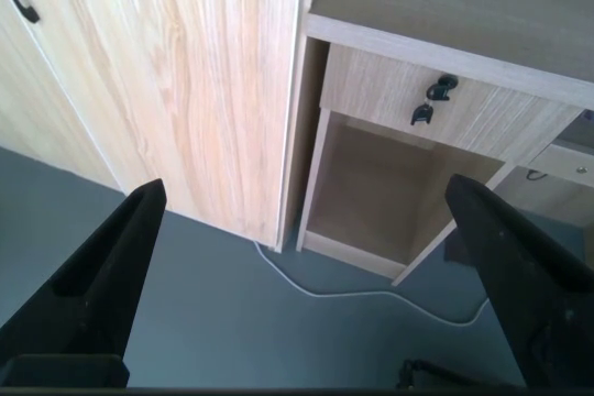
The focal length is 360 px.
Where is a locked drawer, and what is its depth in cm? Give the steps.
Pixel: (494, 121)
Edge pixels: (324, 77), (555, 137)
Span in pixels = √((555 − 324)² + (137 − 77)²) = 239 px
Physical span ≈ 28.0 cm
Depth = focal length × physical span / span in pixels = 360 × 28.0 / 239 = 42.2 cm
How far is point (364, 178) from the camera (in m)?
0.969
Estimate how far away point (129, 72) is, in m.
0.554
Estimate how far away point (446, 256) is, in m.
1.004
